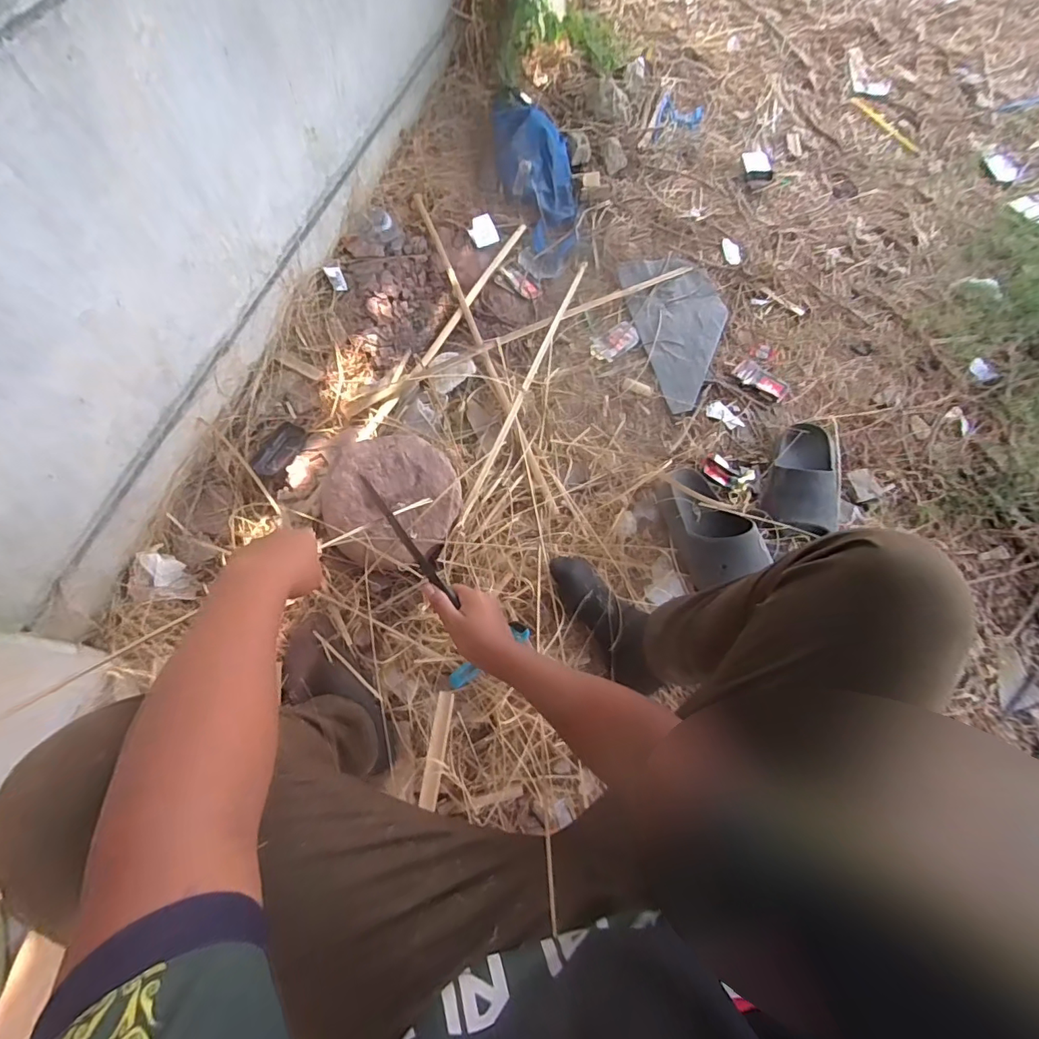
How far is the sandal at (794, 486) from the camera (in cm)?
87.2
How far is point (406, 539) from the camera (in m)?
0.649
